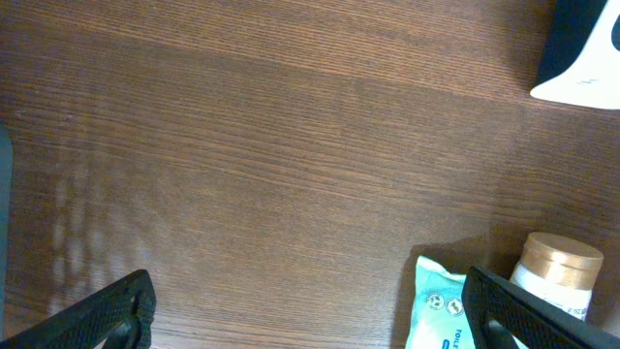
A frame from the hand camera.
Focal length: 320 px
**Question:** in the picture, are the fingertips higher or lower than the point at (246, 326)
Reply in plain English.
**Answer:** In the picture, the fingertips appear higher than the point at (246, 326).

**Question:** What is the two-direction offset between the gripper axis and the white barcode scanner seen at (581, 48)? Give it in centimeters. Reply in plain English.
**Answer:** The planar move that aligns the end effector with the white barcode scanner seen at (581, 48) is 18.5 cm to the right and 5.6 cm up.

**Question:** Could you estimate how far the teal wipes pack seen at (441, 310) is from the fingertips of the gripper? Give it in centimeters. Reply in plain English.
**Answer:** Measured at the fingertips, my distance to the teal wipes pack seen at (441, 310) is 21.8 cm.

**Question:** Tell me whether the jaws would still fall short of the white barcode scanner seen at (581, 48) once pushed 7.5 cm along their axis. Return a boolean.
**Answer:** true

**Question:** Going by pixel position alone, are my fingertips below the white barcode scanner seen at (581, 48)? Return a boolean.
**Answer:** True.

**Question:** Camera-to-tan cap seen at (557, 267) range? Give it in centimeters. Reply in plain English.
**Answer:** The camera sees the tan cap seen at (557, 267) at a depth of 24.1 cm.

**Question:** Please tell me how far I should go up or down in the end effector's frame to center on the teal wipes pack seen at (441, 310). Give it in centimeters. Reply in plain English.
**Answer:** The up/down move of the end effector in its own frame that lines it up with the teal wipes pack seen at (441, 310) is 14.7 cm down.

